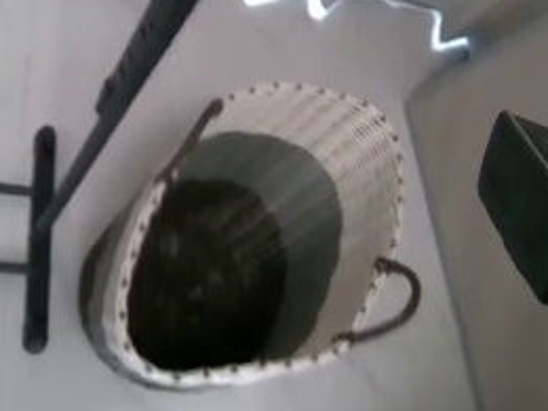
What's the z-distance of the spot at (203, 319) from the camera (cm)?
Close to 123.1 cm.
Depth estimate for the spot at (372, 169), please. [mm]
That's 1069 mm.
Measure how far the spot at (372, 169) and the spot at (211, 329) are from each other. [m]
Best guess: 0.410 m.
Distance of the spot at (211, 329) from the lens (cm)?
About 122.5 cm from the camera.
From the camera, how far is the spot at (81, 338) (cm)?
It's 113.8 cm away.
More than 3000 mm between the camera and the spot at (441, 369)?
No.
